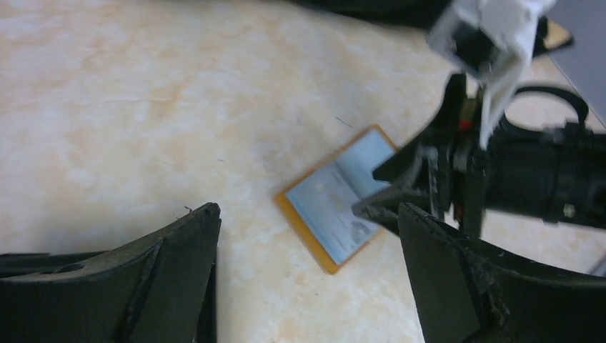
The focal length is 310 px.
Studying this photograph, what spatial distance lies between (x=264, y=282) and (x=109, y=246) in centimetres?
15.2

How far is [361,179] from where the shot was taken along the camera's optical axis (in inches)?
13.83

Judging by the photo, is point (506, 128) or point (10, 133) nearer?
point (506, 128)

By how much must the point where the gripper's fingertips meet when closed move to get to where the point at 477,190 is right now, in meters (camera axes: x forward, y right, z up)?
(0.030, 0.099, 0.008)

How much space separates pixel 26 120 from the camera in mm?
302

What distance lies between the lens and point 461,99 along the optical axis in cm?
19.7

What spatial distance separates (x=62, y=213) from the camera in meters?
0.288

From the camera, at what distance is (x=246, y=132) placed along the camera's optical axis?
0.348m

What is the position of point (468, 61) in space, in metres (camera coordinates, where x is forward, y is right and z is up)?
(0.155, 0.081, 0.056)

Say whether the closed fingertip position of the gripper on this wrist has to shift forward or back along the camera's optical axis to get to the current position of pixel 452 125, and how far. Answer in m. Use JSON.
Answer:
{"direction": "forward", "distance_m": 0.031}

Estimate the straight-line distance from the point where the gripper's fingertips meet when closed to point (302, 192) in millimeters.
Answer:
186

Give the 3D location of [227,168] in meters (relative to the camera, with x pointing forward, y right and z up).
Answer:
(0.333, -0.087, 0.003)

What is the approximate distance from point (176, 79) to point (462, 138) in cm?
30.4

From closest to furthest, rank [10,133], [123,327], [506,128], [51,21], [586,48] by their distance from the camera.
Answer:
[123,327] < [506,128] < [10,133] < [51,21] < [586,48]

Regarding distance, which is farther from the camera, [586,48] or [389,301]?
[586,48]

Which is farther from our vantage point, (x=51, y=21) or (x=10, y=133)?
(x=51, y=21)

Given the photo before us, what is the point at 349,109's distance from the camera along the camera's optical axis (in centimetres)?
38.5

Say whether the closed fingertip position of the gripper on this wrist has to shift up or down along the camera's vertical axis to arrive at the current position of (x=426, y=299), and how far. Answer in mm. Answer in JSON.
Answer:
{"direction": "down", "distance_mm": 28}

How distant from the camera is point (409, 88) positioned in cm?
41.4

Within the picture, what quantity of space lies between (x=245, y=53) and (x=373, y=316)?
335 millimetres

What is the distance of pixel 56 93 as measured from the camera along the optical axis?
31.4 cm

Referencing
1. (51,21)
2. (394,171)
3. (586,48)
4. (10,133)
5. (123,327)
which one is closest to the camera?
(123,327)

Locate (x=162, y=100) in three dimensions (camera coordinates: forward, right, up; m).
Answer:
(0.337, -0.160, 0.078)

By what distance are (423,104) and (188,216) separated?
367 millimetres

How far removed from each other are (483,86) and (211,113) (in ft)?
0.895

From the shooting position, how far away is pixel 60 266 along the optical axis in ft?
0.703

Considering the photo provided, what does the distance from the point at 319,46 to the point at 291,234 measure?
0.792 feet
